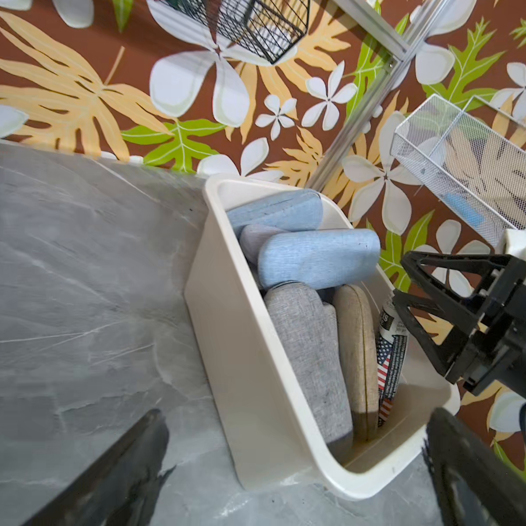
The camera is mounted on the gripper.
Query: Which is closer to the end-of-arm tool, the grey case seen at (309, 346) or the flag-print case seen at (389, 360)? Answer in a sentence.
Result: Pretty sure it's the grey case.
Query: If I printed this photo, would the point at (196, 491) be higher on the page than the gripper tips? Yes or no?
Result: No.
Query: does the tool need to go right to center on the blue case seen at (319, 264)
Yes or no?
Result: Yes.
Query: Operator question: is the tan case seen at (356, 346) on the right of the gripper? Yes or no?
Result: Yes.
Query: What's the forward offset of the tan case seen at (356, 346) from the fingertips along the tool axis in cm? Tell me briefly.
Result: Something like 17.1 cm.
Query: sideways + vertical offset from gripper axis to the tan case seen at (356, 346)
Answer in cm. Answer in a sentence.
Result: The sideways and vertical offset from the gripper's axis to the tan case seen at (356, 346) is 6.2 cm right and 12.5 cm down.
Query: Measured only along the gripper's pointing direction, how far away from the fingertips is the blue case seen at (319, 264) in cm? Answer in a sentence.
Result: The blue case seen at (319, 264) is 20.6 cm ahead.
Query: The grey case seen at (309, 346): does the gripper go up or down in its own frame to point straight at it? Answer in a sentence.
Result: In the gripper frame, the vertical direction toward the grey case seen at (309, 346) is down.
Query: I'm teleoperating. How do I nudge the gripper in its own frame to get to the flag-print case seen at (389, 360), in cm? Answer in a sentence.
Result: Using the gripper's own axes, the move from the fingertips to the flag-print case seen at (389, 360) is 10.6 cm right, 15.7 cm down and 18.7 cm forward.
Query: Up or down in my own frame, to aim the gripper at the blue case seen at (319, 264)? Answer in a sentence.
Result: To aim directly at the blue case seen at (319, 264), the end effector must shift, in its own frame, down.
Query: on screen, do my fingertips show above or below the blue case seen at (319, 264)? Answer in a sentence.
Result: In the image, the fingertips are below the blue case seen at (319, 264).
